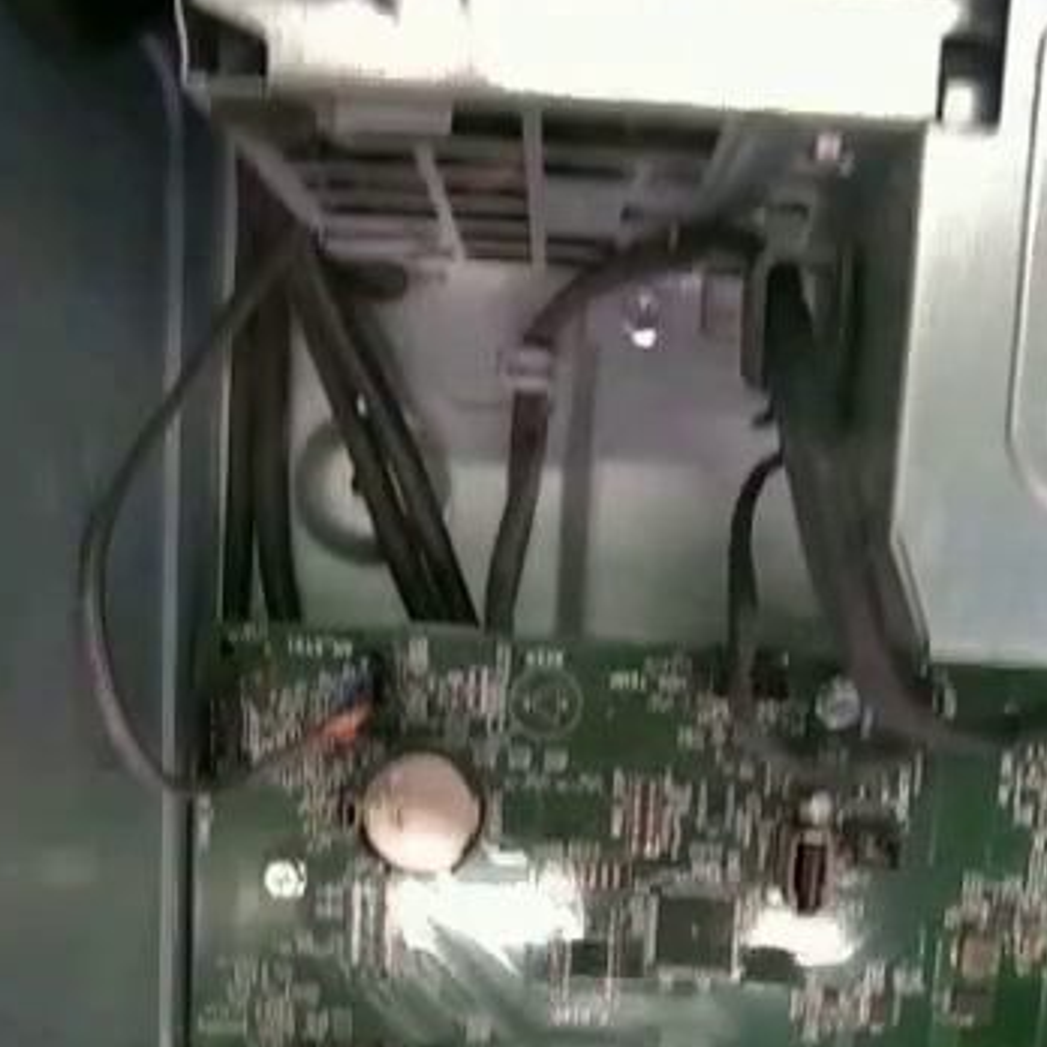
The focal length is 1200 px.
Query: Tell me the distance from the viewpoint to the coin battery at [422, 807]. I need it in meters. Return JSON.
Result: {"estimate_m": 0.204}
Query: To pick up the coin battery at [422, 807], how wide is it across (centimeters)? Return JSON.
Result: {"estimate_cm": 2.1}
